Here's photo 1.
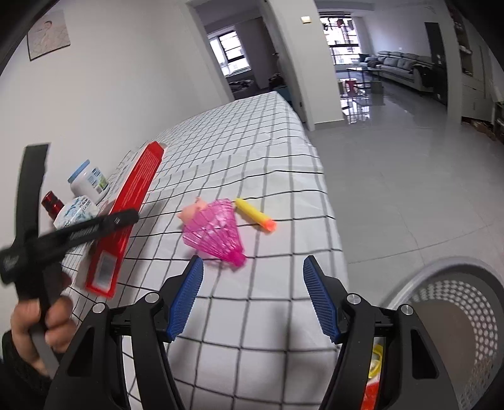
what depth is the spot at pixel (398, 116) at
About 1.76 metres.
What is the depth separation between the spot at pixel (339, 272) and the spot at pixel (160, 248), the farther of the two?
The gap is 0.10 metres.
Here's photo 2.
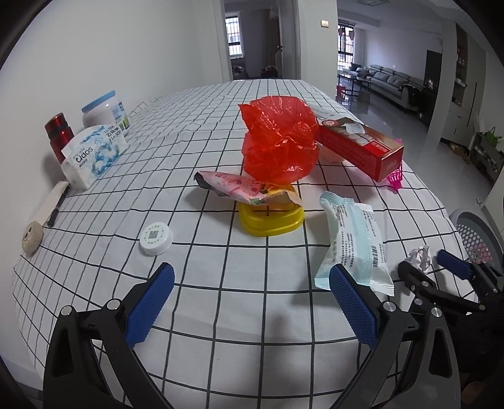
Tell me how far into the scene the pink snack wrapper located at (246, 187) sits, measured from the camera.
That's 0.20 metres.
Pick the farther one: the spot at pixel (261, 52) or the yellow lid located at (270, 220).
I think the spot at pixel (261, 52).
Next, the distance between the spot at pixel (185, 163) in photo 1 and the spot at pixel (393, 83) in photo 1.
Best guess: 5.34 metres.
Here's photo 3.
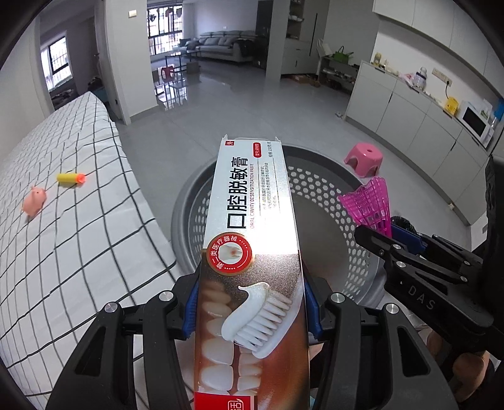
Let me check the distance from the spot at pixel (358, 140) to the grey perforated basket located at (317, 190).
That's roughly 1.87 metres.
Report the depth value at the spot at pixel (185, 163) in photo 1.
Estimated at 0.45 metres.
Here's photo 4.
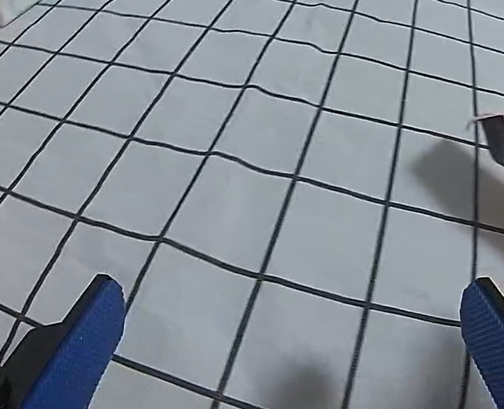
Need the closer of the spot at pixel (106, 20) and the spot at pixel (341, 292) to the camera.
The closer one is the spot at pixel (341, 292).
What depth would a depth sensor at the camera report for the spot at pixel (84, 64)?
Around 0.24 metres.
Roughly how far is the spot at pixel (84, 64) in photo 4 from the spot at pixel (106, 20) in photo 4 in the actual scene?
About 0.04 metres.
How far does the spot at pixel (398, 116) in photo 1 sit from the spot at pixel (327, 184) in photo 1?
Approximately 1.82 metres.
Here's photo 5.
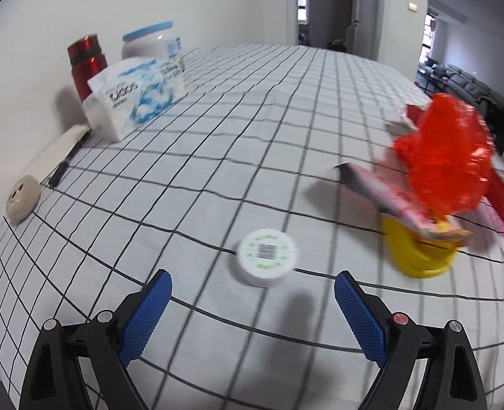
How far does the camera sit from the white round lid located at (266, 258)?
That's 0.14 metres.
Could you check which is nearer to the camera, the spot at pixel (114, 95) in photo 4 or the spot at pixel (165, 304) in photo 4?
The spot at pixel (165, 304) in photo 4 is nearer.
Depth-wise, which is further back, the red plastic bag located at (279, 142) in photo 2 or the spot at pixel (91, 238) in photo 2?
the spot at pixel (91, 238) in photo 2
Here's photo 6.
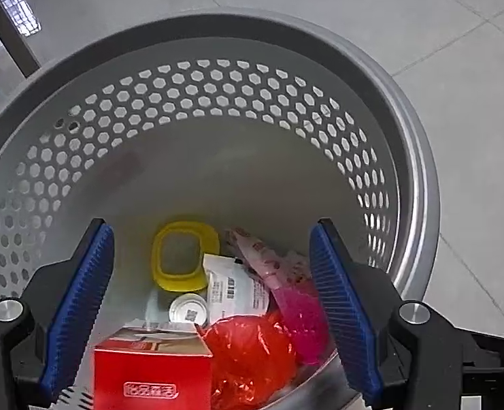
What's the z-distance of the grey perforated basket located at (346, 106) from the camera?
That's 0.23 metres.
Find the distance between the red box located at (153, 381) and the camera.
It's 0.16 metres away.
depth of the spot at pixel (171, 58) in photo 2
Maybe 0.96 metres.
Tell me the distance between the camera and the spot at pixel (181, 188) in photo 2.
It's about 0.26 metres away.
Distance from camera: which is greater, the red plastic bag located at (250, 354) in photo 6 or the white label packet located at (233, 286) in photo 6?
That's the white label packet.
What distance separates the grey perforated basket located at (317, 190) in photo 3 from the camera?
The grey perforated basket located at (317, 190) in photo 3 sits about 0.31 metres away.
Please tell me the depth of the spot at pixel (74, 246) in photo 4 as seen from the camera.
Looks like 0.17 metres.
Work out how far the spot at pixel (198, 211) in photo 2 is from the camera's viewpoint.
I'd estimate 0.23 metres.
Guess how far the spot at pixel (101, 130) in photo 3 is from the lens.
The spot at pixel (101, 130) in photo 3 sits about 0.25 metres away.
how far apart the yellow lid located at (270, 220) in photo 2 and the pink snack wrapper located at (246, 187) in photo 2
0.04 metres
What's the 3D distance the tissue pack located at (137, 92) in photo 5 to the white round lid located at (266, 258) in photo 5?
The distance is about 0.29 metres.
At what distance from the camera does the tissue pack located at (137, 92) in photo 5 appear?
The depth is 0.26 metres.
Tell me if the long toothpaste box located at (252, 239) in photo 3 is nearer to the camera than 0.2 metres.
yes
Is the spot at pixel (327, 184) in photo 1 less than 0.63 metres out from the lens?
no
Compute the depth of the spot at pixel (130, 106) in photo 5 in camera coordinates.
I'd estimate 0.26 metres.
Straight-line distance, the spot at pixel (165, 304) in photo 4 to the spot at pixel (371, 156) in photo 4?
About 0.11 metres.
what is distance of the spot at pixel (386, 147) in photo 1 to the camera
About 1.40 metres.
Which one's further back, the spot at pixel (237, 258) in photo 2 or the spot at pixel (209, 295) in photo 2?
The spot at pixel (237, 258) in photo 2 is the more distant one.
